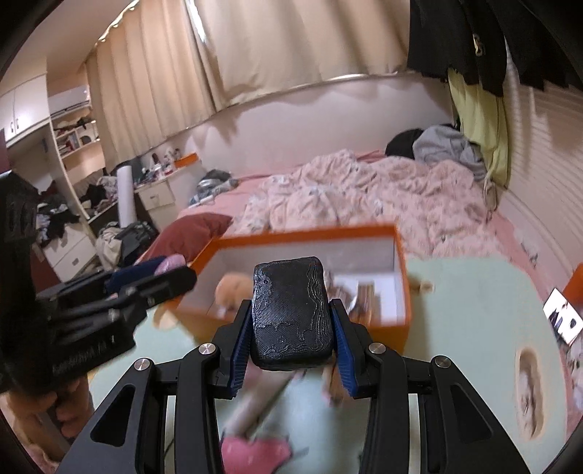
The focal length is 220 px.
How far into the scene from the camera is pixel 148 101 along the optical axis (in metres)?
1.262

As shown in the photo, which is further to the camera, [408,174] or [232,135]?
[232,135]

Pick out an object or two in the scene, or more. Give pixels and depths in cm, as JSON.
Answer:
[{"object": "tan plush toy", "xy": [231, 287], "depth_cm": 26.3}, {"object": "box", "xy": [399, 328], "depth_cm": 13.1}, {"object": "black textured case", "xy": [291, 313], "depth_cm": 10.2}]

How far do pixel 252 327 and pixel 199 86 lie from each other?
1667mm

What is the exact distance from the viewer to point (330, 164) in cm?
103.9

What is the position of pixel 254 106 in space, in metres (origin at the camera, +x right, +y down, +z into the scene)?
(-0.250, -0.953, 1.282)

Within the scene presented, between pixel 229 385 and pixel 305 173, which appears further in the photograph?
pixel 305 173

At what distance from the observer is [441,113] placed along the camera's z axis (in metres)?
0.966

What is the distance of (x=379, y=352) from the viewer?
7.3cm

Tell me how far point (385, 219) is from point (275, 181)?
62.0 centimetres

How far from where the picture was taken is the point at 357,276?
264mm

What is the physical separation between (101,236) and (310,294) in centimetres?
205.5

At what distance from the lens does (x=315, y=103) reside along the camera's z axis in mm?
1186

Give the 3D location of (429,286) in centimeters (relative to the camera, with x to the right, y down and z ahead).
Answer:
(15.8, 4.4, 22.1)

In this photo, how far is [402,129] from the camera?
1127 mm

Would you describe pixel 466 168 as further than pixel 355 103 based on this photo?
No

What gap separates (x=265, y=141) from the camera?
4.680 feet

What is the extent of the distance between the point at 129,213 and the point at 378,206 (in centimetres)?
176.7
